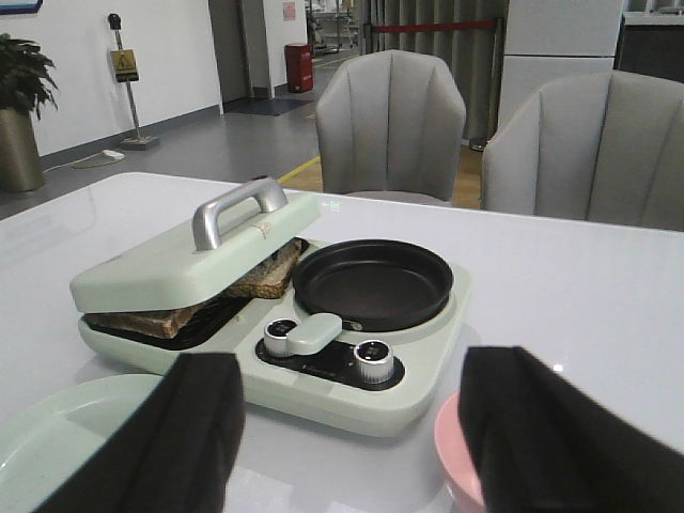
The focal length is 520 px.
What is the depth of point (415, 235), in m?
0.813
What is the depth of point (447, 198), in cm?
175.2
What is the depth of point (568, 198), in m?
1.255
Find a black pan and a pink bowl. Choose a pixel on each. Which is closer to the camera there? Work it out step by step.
Black pan: pixel (386, 285), depth ≈ 56.3 cm
Pink bowl: pixel (450, 442), depth ≈ 38.1 cm
Compare the depths: 38.1 < 56.3
Closer to the camera: pink bowl
